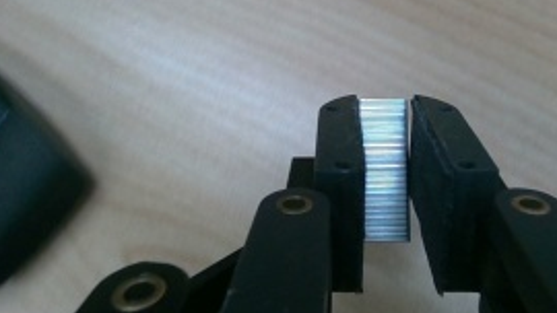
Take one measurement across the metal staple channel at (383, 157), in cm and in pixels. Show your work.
Actual size ≈ 3.2 cm
Endpoints: (383, 99), (383, 239)
Size in pixels = 239 - 99 = 140 px
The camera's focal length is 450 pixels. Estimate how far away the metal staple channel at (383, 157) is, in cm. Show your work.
Distance = focal length × actual size / size in pixels = 450 × 3.2 / 140 = 10.3 cm
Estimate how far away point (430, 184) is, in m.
0.085
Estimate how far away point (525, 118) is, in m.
0.140
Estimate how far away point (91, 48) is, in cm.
15.0
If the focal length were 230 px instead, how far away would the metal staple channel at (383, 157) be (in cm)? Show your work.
Distance = focal length × actual size / size in pixels = 230 × 3.2 / 140 = 5.3 cm
